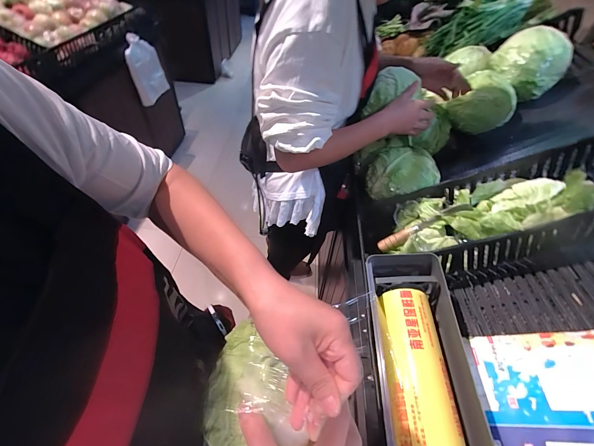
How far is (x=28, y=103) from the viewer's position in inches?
7.93

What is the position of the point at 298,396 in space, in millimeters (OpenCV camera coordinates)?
(1, 155, 254)

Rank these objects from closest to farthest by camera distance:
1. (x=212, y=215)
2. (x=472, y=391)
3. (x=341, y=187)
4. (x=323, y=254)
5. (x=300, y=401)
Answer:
1. (x=300, y=401)
2. (x=212, y=215)
3. (x=472, y=391)
4. (x=341, y=187)
5. (x=323, y=254)

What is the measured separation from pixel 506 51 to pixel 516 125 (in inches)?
7.65

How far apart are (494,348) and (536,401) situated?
7.9 centimetres

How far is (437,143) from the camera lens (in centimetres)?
78.2

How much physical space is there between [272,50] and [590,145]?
643 millimetres

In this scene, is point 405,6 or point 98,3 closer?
point 98,3

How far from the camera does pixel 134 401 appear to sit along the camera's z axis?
0.644ft

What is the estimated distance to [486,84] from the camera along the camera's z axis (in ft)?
2.33

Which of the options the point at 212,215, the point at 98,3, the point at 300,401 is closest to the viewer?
the point at 300,401

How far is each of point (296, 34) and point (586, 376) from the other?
0.67 m

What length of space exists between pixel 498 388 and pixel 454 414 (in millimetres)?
127

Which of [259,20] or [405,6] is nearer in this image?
[259,20]

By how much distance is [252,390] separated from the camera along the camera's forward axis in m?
0.27

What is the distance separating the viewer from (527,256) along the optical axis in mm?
544

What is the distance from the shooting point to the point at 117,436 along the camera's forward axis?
180 millimetres

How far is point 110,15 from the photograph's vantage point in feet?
5.81

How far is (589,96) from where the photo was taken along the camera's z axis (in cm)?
72.6

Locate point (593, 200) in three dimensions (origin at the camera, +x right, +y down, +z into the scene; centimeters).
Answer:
(53.9, -4.0, 51.6)

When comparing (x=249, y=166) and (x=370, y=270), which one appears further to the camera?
(x=249, y=166)

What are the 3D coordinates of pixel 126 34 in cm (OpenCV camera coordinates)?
(-102.8, -113.4, 170.7)

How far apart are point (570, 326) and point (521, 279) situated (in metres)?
0.10
